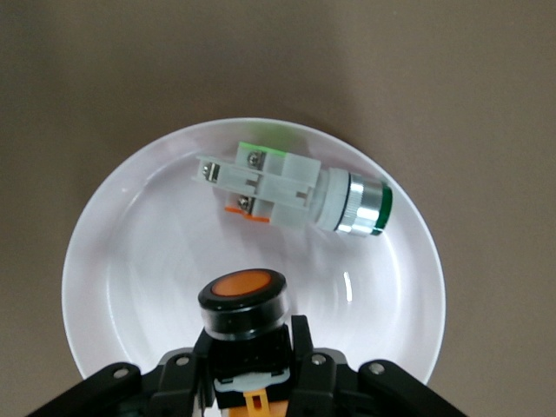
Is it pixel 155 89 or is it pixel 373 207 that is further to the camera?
pixel 155 89

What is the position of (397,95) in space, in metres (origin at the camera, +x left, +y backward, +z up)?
(-0.056, -0.160, 0.054)

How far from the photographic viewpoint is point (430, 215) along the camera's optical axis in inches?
6.64

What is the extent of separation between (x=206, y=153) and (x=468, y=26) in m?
0.135

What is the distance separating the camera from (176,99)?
0.164 meters

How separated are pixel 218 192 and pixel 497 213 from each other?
0.140 m

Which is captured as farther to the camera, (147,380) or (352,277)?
(352,277)

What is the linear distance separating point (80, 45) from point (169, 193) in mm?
83

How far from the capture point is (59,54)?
162mm

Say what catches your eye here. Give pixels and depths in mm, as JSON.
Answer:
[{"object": "orange switch", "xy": [241, 305], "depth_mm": 118}]

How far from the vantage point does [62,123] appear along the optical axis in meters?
0.168

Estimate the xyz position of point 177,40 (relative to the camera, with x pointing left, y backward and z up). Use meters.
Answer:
(0.049, -0.159, 0.081)

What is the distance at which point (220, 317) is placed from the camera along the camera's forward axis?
0.390 feet

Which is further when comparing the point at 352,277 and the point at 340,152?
the point at 352,277

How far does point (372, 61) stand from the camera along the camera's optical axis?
0.518 feet

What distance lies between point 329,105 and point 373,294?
97 mm

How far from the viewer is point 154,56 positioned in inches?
6.34

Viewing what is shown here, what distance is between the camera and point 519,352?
0.178 metres
